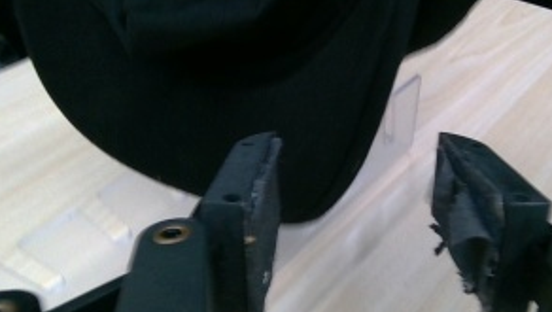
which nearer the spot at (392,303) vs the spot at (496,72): The spot at (392,303)
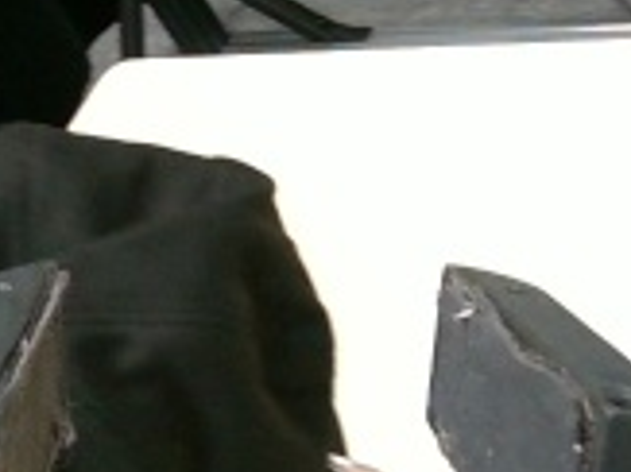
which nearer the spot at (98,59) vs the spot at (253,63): The spot at (253,63)
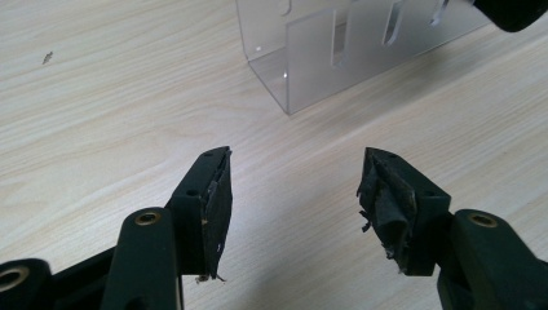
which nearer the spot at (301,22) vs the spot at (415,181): The spot at (415,181)
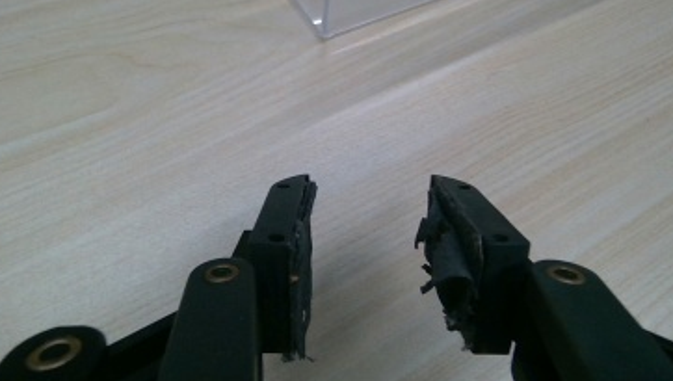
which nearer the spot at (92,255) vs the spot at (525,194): The spot at (92,255)
